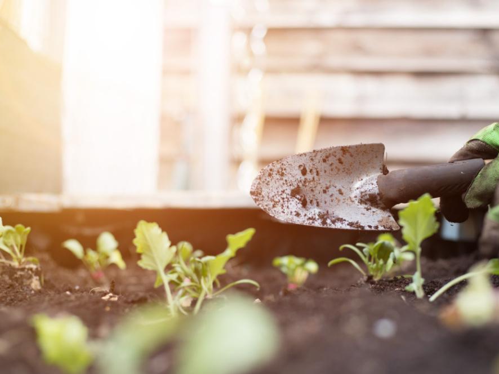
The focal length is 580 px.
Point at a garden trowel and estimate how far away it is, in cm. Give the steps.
Location: (352, 186)
Edge pixels: (250, 192), (476, 174)
Apparent span = √((476 − 250)² + (192 − 174)²) = 227 px
Physical span ≈ 25.3 cm
Depth = focal length × physical span / apparent span = 580 × 25.3 / 227 = 64.6 cm
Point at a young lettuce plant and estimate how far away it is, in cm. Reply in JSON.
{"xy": [494, 271], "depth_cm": 43.1}
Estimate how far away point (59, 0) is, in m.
0.961
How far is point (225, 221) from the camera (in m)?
0.928
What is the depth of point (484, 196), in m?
0.580
